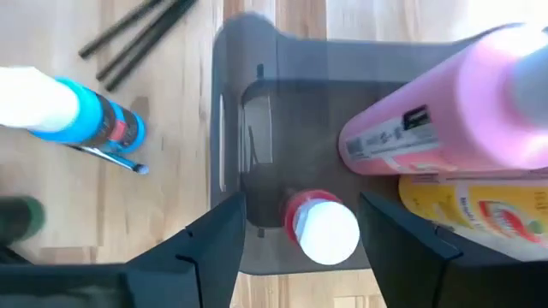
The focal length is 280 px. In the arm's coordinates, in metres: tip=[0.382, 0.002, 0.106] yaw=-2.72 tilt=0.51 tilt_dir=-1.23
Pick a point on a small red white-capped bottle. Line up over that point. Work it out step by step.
Small red white-capped bottle: at (321, 227)
Going straight down, the gripper lands at: (299, 199)
Gap right in the picture ≈ 0.008 m
Gap up in the picture ≈ -0.012 m
Picture right, in the arm's axes = (cos(yaw), sin(yaw)) = (cos(-2.72), sin(-2.72)) = (-0.912, -0.409)
Picture up, in the arm's axes = (-sin(yaw), cos(yaw)) = (0.409, -0.912)
Move = gap right × picture right + gap up × picture up = 0.008 × (-0.912, -0.409) + (-0.012) × (0.409, -0.912) = (-0.012, 0.008) m
Goal = tip + move = (0.382, 0.002) + (-0.012, 0.008) = (0.370, 0.010) m
Length of the move = √((-0.012)² + 0.008²) = 0.014 m
Lined up before the move (within 0.02 m)? 0.014 < 0.02, so yes
